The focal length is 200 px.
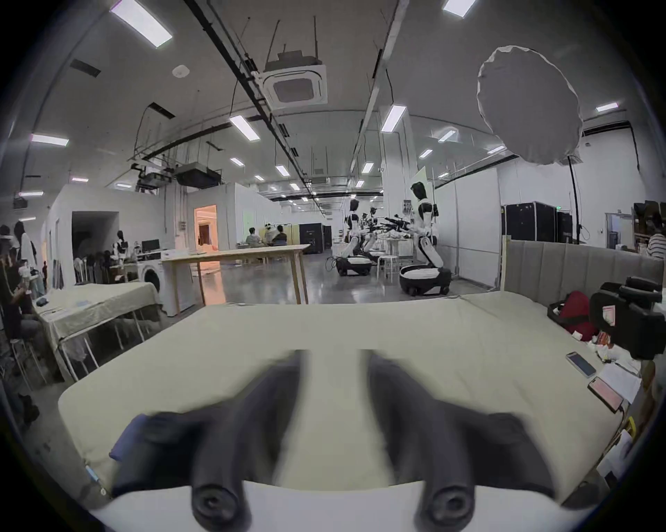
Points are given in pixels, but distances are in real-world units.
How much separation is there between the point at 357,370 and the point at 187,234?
27.478 feet

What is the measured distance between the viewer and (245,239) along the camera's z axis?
683.9 cm

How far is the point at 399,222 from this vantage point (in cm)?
231.6

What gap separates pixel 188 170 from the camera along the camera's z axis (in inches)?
182.69

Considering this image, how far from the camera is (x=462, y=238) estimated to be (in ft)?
9.548

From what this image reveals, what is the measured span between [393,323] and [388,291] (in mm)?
2106

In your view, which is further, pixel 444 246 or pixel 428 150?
pixel 428 150

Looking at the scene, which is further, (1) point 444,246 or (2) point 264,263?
(2) point 264,263

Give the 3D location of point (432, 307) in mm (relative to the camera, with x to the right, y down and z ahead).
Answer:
(521, 216, 939)

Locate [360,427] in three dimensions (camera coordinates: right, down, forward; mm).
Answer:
(55, 327, 311)

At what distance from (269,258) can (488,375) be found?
702.5cm

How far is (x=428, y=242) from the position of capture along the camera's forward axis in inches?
97.31

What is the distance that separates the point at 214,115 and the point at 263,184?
460.0cm

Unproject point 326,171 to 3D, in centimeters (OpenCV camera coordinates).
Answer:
(-27.7, -416.7, 801.2)

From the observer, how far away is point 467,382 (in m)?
0.378

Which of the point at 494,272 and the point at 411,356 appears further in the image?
the point at 494,272

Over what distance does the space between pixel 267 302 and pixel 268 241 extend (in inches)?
164.81

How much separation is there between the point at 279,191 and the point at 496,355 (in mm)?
8716

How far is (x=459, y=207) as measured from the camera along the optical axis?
2.883m

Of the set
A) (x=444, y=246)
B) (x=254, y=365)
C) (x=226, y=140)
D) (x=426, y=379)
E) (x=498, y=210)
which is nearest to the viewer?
(x=426, y=379)

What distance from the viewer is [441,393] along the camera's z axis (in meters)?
0.367

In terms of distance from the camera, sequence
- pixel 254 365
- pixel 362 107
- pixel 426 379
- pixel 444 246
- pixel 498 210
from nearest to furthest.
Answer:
pixel 426 379, pixel 254 365, pixel 498 210, pixel 444 246, pixel 362 107

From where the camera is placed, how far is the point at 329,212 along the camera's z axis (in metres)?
7.912
